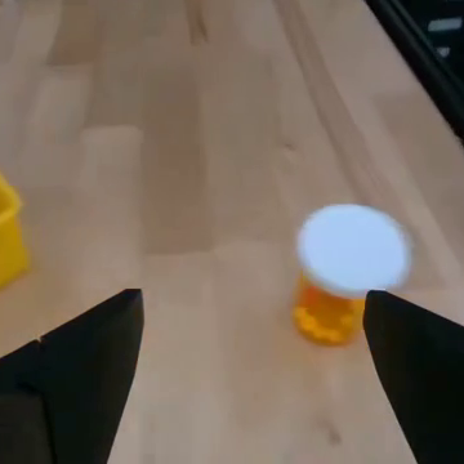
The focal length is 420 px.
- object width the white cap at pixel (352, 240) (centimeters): 4
